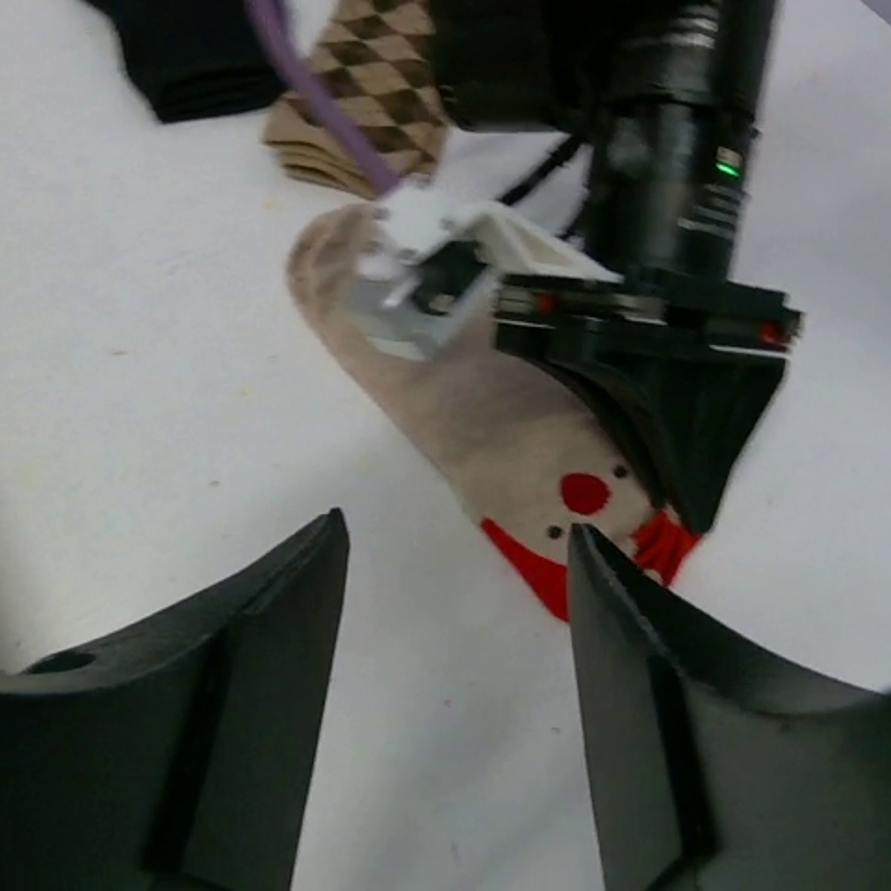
The approach-axis offset between the TCP and the black sock @ x=193, y=56 is 311 millimeters.
The side-to-side move that centers the gripper on the tan sock @ x=528, y=459 is 23 millimeters right.
The approach-axis offset between the TCP and the tan sock @ x=528, y=459 is 115 millimeters.
